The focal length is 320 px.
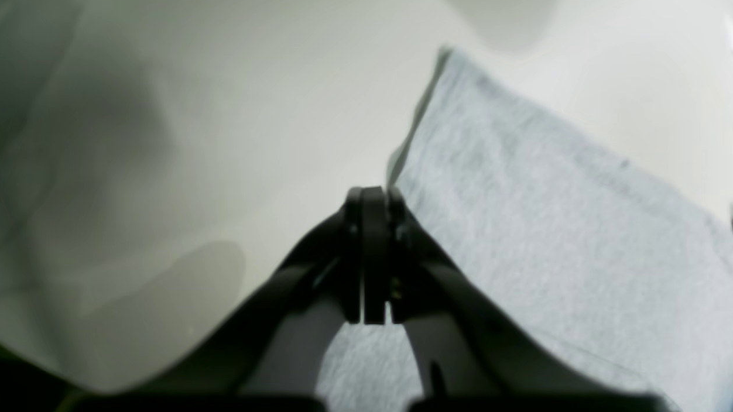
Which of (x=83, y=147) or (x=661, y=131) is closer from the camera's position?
(x=83, y=147)

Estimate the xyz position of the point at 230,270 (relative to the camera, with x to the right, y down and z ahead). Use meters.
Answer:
(-0.100, 0.047, 0.233)

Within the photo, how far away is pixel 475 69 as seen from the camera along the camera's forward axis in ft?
0.976

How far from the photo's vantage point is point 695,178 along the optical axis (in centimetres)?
33.8

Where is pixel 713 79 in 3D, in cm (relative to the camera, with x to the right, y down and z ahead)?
(42.0, -15.3, 37.1)

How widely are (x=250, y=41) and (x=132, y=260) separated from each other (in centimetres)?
19.2

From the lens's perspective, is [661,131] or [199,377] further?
[661,131]

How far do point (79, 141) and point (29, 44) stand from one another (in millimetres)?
84

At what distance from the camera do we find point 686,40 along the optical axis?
369 millimetres

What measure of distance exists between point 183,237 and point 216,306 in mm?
56

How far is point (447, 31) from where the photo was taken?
300 millimetres

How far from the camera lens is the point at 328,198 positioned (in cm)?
25.4

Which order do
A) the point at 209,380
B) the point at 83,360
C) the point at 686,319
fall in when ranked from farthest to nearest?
the point at 686,319 → the point at 83,360 → the point at 209,380

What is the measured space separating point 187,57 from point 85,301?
0.193 meters

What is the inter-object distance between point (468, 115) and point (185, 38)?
24.4cm

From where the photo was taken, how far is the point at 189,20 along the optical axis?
0.258m

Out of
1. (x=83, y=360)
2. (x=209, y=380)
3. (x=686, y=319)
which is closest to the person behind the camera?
(x=209, y=380)

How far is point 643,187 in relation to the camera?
1.042 feet

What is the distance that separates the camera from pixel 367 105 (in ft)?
0.895

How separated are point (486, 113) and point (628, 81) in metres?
0.182

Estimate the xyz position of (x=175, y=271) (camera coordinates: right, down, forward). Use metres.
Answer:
(-0.136, 0.047, 0.227)

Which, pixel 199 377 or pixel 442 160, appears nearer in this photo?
pixel 199 377

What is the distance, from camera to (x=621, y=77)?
0.334m
